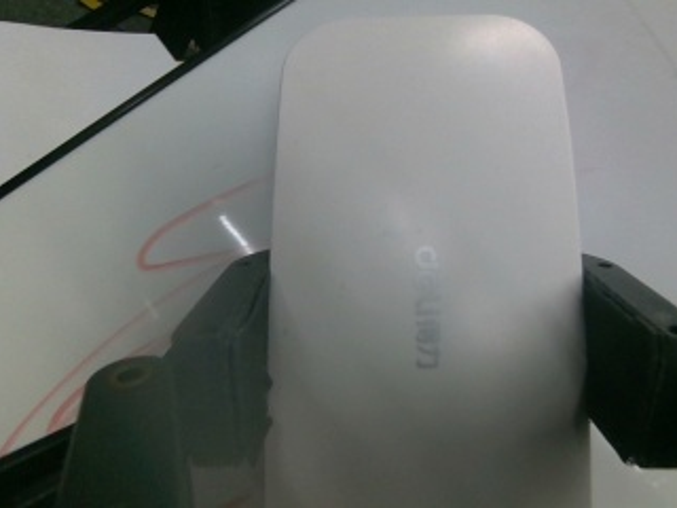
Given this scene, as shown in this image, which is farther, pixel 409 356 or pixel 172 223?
pixel 172 223

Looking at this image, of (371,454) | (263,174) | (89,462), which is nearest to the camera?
(89,462)

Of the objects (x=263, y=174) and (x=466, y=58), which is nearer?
(x=466, y=58)

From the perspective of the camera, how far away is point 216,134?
0.413 ft

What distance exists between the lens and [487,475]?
8.1 centimetres

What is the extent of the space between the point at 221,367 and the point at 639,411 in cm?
6.4

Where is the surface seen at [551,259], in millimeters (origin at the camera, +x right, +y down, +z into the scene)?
(41, 1, 85)

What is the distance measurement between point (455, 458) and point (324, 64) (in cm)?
8.3

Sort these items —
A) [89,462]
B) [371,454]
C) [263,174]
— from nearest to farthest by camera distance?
[89,462], [371,454], [263,174]

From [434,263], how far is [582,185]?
60 millimetres

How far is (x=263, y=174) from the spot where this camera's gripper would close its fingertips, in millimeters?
48

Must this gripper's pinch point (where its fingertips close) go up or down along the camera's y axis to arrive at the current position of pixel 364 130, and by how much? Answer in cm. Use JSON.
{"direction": "up", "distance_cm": 3.2}

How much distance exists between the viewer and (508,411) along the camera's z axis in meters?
0.081

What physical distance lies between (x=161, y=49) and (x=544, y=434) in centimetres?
39.2

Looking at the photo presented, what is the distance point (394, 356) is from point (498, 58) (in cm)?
6.6

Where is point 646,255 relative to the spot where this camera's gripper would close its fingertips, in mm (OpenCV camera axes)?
(63, -6, 3)

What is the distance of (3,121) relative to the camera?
0.265m

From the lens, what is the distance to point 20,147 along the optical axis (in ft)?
0.861

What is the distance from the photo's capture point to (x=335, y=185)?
0.092 m

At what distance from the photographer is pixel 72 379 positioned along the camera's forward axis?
0.402ft

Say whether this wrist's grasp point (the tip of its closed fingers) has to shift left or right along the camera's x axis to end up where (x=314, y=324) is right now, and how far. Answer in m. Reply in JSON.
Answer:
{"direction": "left", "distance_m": 0.022}

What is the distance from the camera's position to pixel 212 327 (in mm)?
73

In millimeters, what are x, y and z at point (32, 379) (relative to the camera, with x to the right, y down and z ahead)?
(-78, 32, 123)

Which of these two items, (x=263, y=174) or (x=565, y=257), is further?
(x=263, y=174)

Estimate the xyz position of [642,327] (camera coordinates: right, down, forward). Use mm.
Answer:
(47, 11, 67)

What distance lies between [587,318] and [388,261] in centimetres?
3.9

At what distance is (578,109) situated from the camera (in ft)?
0.392
